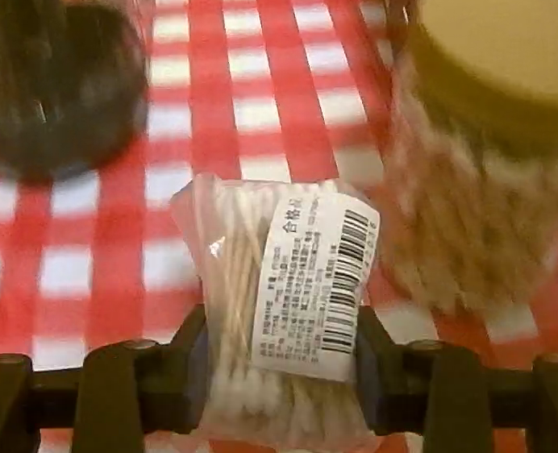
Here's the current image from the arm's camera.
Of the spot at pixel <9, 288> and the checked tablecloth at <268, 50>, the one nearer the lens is the spot at pixel <9, 288>.
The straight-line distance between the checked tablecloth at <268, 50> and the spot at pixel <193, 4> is 9 cm.
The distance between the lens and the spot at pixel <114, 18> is 30 cm.
